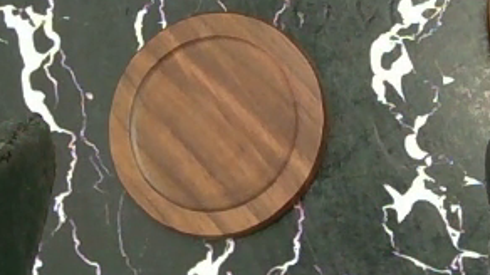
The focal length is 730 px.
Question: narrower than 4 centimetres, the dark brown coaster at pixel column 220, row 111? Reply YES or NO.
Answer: NO

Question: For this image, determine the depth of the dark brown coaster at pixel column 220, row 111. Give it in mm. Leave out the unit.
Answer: 287

